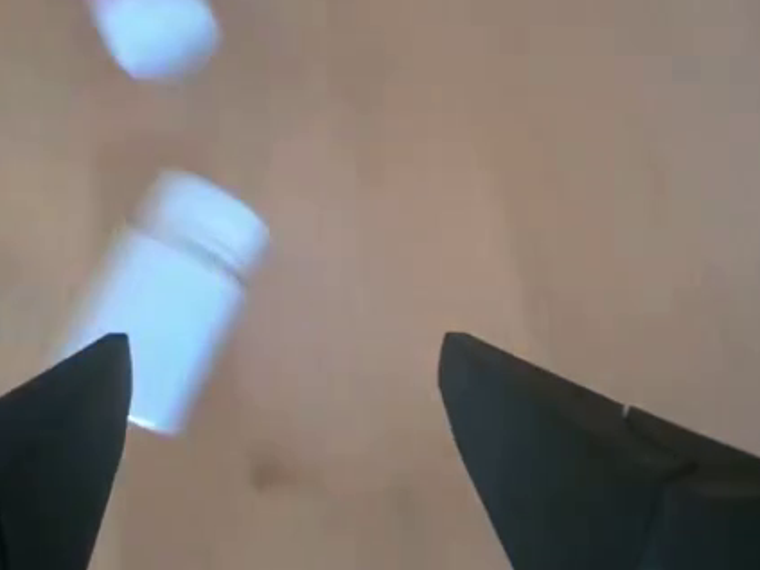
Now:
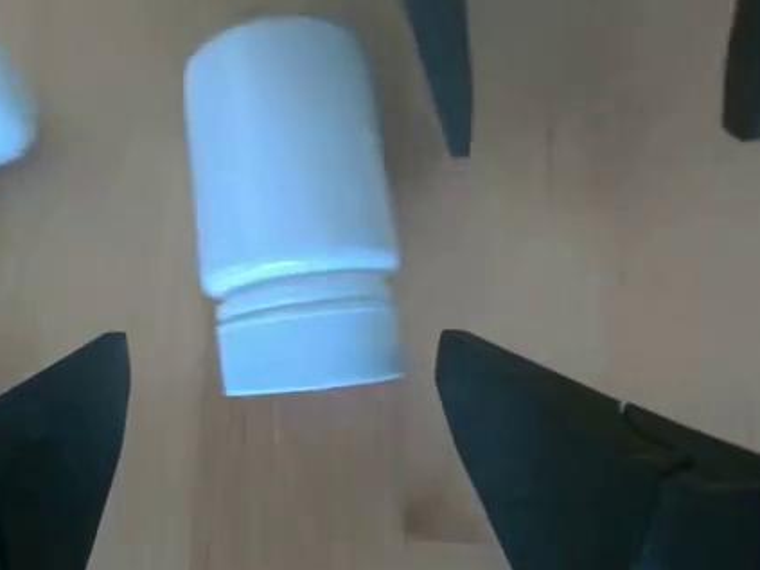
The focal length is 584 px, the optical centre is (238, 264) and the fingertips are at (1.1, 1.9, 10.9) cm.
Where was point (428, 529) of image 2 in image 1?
[271, 483]
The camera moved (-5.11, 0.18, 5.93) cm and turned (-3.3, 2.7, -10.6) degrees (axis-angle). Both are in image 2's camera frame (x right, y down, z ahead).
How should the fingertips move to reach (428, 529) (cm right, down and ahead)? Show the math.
Same point in image 1: (271, 483)
Lens distortion: small
With the camera's turn undone = (271, 483) rotated by (3.3, -2.7, 10.6) degrees = (206, 445)
Shift in x = 206 - 428 = -222 px
Pixels from centre = 206 - 238 = -32 px
Depth = (focal length × move right - pixels from centre × move ahead) / shift = (584 × (-5.11) - (-32) × 5.93) / (-222) = (-2984.24 - (-189.76)) / (-222) = -2794.48 / (-222) = 12.6 cm
Right of the camera = (x - centre x) × depth / focal length = (428 - 238) × 12.6 / 584 = 4.1 cm
Down from the camera = (y - centre y) × depth / focal length = (529 - 264) × 12.6 / 584 = 5.7 cm
Offset = (right, down, depth) - fingertips = (4.1, 5.7, 12.6) - (1.1, 1.9, 10.9) = (3.0, 3.8, 1.7) cm
Between the fingers? no
